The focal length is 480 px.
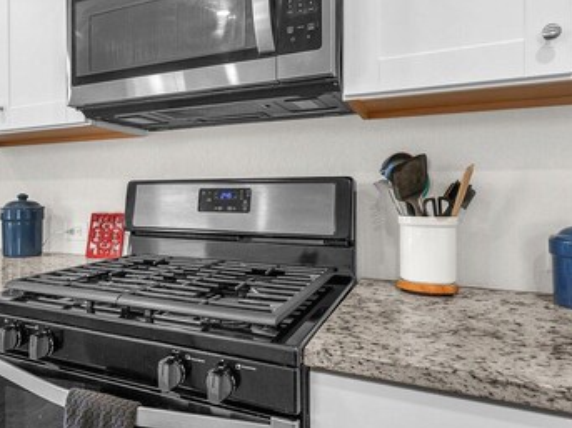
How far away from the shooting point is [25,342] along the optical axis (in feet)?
3.38

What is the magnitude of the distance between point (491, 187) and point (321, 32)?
616mm

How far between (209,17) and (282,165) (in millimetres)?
519

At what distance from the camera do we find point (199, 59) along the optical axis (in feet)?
4.07

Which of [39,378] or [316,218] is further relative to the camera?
[316,218]

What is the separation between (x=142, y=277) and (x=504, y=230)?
0.95 m

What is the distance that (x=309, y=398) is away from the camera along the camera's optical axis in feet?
2.73

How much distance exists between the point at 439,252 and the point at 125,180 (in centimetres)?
113

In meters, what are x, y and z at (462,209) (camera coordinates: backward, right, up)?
(-1.35, 0.44, 0.01)

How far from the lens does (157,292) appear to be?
3.39 ft

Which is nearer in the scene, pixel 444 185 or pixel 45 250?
pixel 444 185

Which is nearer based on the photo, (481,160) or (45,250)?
(481,160)

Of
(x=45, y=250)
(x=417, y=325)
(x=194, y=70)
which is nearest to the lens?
(x=417, y=325)

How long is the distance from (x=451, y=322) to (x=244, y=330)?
415 mm

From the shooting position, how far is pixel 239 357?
2.75 ft

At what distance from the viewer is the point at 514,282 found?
4.45 ft

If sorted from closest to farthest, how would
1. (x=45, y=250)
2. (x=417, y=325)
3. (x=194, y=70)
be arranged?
(x=417, y=325) < (x=194, y=70) < (x=45, y=250)

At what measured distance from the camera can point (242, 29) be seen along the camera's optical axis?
3.93ft

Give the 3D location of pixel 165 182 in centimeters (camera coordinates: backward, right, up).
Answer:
(-160, -42, 11)

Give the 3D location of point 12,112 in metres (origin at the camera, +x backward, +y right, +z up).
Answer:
(-1.55, -0.97, 0.36)

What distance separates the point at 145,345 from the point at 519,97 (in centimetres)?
105

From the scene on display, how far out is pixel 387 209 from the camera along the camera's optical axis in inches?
56.9

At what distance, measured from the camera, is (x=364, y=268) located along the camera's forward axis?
146 cm
